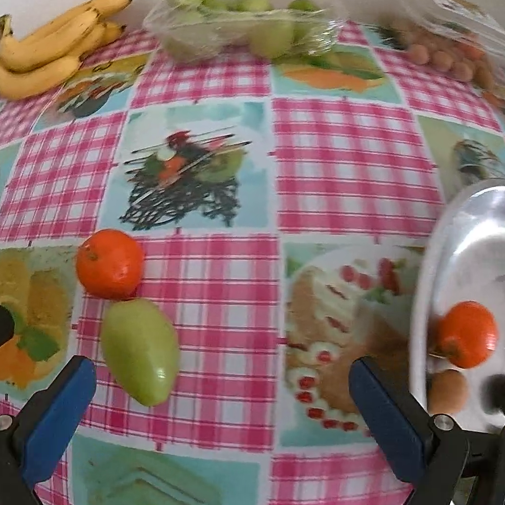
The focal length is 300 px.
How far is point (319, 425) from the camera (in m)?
0.13
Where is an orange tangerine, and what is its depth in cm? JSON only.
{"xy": [110, 261], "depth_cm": 14.7}
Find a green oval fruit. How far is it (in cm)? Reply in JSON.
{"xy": [140, 350], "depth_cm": 12.8}
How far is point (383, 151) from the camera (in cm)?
17.9
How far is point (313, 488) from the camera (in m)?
0.12
